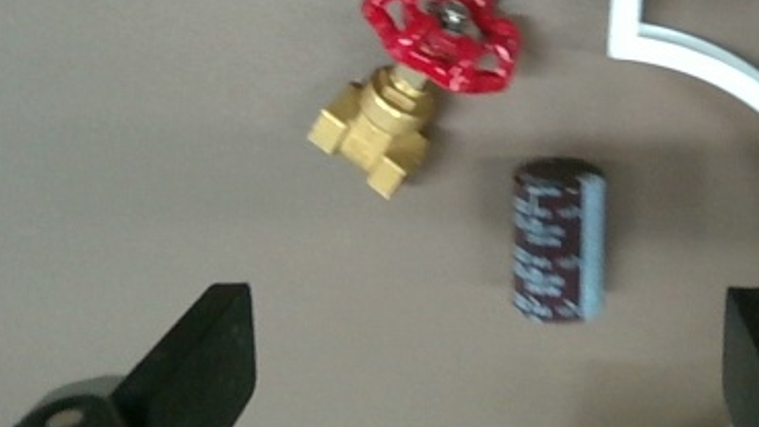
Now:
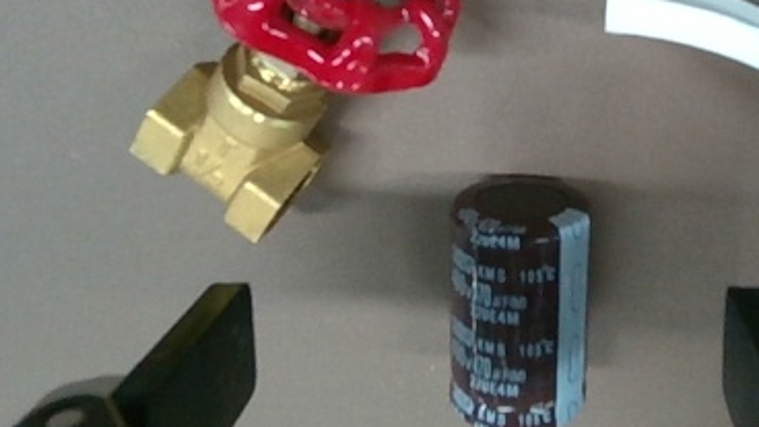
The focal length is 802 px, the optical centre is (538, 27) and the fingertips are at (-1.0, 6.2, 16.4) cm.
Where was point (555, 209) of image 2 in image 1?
[581, 172]
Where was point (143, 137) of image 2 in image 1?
[317, 128]
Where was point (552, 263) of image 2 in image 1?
[579, 206]
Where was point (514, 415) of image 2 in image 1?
[555, 308]
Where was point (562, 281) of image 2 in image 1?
[585, 219]
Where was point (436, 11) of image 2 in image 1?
[506, 46]
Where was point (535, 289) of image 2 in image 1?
[569, 222]
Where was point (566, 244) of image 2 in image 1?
[588, 196]
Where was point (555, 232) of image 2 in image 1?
[581, 187]
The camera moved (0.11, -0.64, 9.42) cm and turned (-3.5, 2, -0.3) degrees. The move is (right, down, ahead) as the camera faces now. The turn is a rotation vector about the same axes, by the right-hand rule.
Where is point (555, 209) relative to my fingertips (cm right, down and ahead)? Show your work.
In image 1: (581, 172)
Lens distortion: small
Without the rotation = (581, 172) rotated by (3.5, -2, 0.3) degrees = (552, 122)
Shift in y = 122 - 209 = -87 px
Pixels from centre = 122 - 27 = 95 px
Depth = (focal length * move down - pixels from centre * move ahead) / shift = (802 * (-0.64) - 95 * 9.42) / (-87) = (-513.28 - 894.9) / (-87) = -1408.18 / (-87) = 16.2 cm
Right of the camera = (x - centre x) * depth / focal length = (555 - 538) * 16.2 / 802 = 0.3 cm
Down from the camera = (y - centre y) * depth / focal length = (209 - 27) * 16.2 / 802 = 3.7 cm
Offset = (right, down, depth) - fingertips = (0.3, 3.7, 16.2) - (-1.0, 6.2, 16.4) = (1.3, -2.5, -0.2) cm
Would the fingertips close on that exact spot? no
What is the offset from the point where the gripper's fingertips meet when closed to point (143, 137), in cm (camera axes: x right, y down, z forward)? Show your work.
In image 1: (317, 128)
Lens distortion: small
Without the rotation = (317, 128) rotated by (3.5, -2, 0.3) degrees = (288, 78)
Shift in x = 288 - 143 = 145 px
Pixels from centre = 288 - 538 = -250 px
Depth = (focal length * move right - pixels from centre * move ahead) / shift = (802 * 0.11 - (-250) * 9.42) / 145 = (88.22 - (-2355)) / 145 = 2443.22 / 145 = 16.8 cm
Right of the camera = (x - centre x) * depth / focal length = (143 - 538) * 16.8 / 802 = -8.3 cm
Down from the camera = (y - centre y) * depth / focal length = (137 - 27) * 16.8 / 802 = 2.3 cm
Offset = (right, down, depth) - fingertips = (-8.3, 2.3, 16.8) - (-1.0, 6.2, 16.4) = (-7.3, -3.9, 0.4) cm
Would the fingertips close on that exact spot? no
